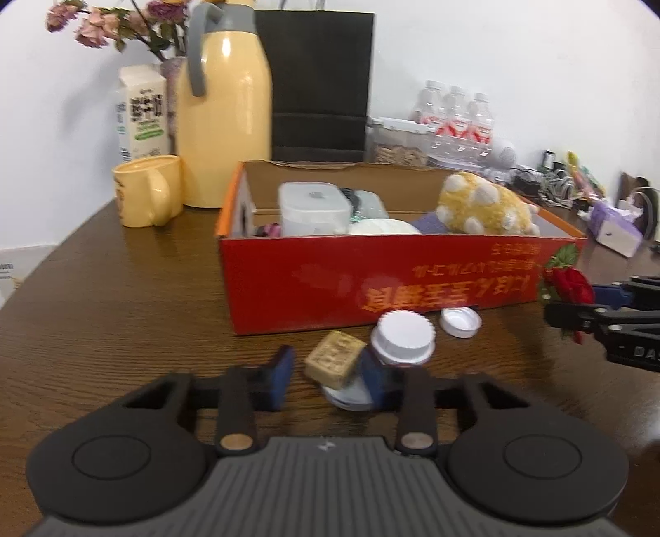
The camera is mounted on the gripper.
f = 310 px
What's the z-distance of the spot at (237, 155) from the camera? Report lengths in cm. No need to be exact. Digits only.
37
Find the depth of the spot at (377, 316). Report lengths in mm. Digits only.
210
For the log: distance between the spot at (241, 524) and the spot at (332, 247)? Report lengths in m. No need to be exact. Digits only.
0.15
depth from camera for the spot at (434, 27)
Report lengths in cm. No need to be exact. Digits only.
49
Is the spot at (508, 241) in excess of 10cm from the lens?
yes
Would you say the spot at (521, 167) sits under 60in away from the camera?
yes
